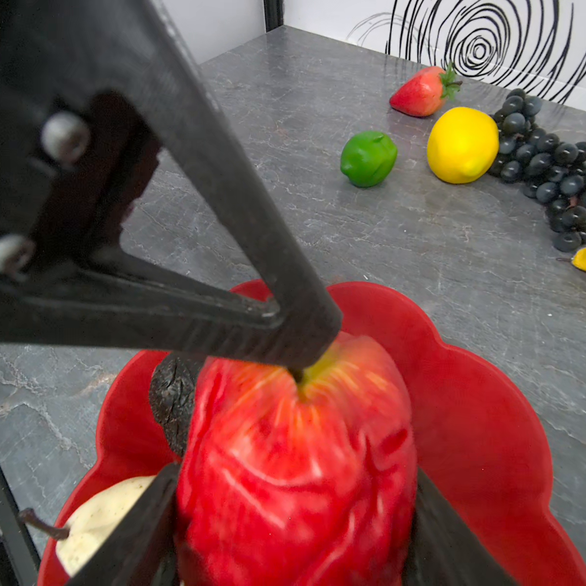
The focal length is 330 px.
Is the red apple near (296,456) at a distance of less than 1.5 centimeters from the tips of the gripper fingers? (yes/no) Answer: no
